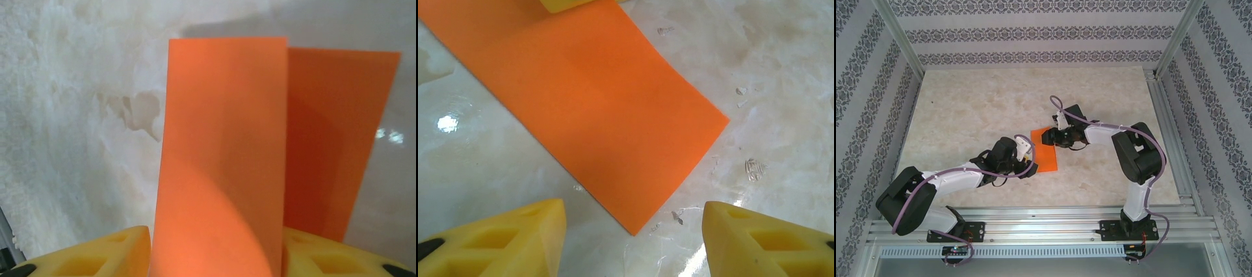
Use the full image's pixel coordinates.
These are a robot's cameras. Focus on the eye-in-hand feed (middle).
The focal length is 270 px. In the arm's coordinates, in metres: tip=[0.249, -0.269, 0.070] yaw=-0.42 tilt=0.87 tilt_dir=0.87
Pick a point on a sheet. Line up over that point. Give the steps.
Sheet: at (596, 106)
Going straight down, the gripper lands at: (601, 215)
Error right in the picture: about -0.006 m
Error up in the picture: about 0.062 m
Picture right, in the arm's axes = (cos(yaw), sin(yaw)) = (cos(-0.42), sin(-0.42)) = (0.913, -0.408)
Picture up, in the arm's axes = (-sin(yaw), cos(yaw)) = (0.408, 0.913)
Move = error right * picture right + error up * picture up = -0.006 * (0.913, -0.408) + 0.062 * (0.408, 0.913) = (0.020, 0.059) m
Goal = tip + move = (0.249, -0.269) + (0.020, 0.059) = (0.269, -0.210) m
Length of the move = sqrt(0.020^2 + 0.059^2) = 0.062 m
Lined up already (within 0.02 m)? 0.062 >= 0.02, so no
